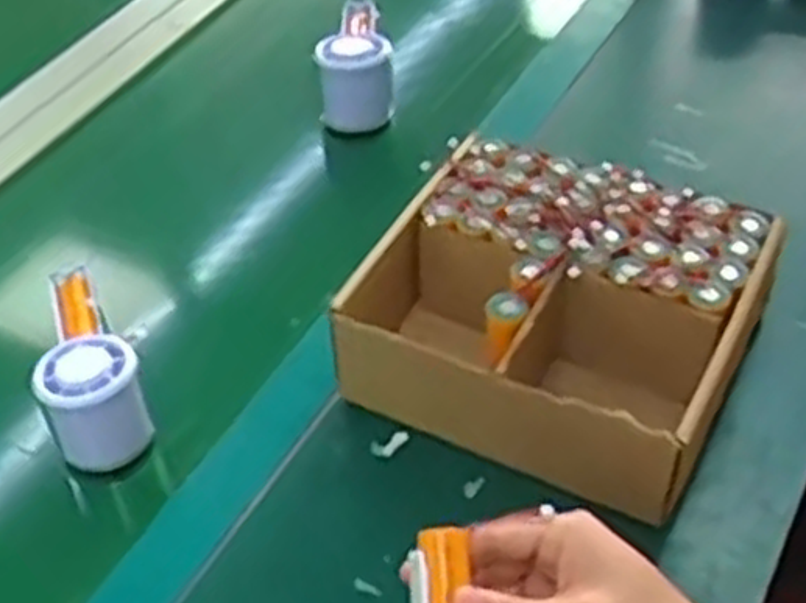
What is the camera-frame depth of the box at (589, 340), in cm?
61.5
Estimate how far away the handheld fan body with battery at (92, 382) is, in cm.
64.5
